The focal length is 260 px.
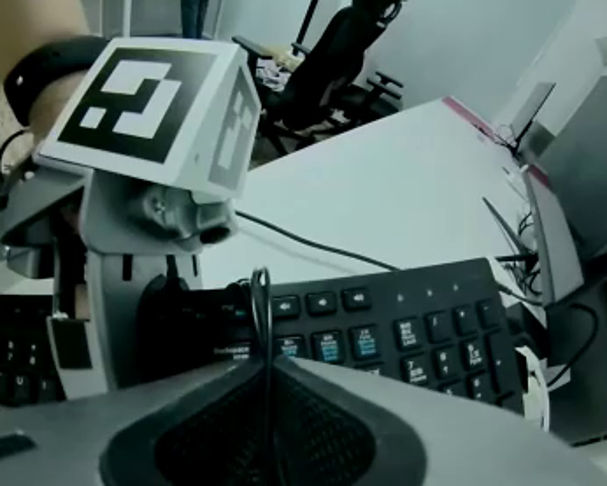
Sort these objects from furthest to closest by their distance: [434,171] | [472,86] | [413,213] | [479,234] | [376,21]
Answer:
[472,86] → [376,21] → [434,171] → [479,234] → [413,213]

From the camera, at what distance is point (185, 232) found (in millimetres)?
126

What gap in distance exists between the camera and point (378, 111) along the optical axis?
173.6cm

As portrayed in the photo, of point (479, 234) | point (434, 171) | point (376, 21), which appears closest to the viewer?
point (479, 234)

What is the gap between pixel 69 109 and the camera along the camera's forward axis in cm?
8.5

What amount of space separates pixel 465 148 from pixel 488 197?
1.102 ft

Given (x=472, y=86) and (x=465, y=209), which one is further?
(x=472, y=86)

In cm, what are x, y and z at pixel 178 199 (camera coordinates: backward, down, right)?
(-11.8, -2.1, -6.1)

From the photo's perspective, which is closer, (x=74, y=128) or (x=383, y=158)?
(x=74, y=128)

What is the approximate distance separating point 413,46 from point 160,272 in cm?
251.8

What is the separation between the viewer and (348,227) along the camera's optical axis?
0.38m

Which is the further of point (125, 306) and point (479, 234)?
point (479, 234)

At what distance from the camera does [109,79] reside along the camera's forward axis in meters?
0.09

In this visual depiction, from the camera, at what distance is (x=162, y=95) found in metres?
0.09

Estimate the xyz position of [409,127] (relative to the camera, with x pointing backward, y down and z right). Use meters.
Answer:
(-0.782, -0.365, 0.347)

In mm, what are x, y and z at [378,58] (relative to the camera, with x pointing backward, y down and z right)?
(-1982, -1587, 690)

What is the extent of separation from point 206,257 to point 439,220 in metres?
0.44

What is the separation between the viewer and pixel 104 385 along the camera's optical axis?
0.09 metres

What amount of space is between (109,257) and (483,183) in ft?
3.11

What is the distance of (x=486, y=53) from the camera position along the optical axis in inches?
60.42

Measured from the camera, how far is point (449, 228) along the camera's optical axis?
0.49 m

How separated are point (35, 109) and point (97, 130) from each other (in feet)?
0.24

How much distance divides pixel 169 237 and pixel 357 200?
0.35m
